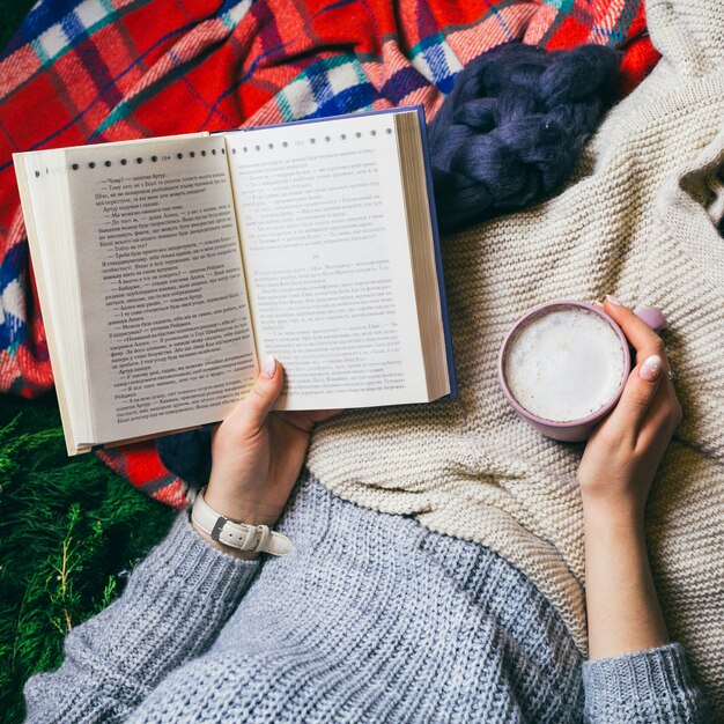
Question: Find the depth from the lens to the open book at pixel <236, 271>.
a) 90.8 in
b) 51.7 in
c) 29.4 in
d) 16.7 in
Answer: c)

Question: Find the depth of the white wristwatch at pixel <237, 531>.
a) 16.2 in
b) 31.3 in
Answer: b)

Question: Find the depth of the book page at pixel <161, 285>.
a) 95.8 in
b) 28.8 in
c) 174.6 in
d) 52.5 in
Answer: b)

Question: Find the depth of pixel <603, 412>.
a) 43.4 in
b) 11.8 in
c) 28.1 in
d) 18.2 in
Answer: c)

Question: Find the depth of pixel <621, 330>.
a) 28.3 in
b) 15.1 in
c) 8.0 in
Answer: a)

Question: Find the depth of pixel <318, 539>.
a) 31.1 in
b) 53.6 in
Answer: a)

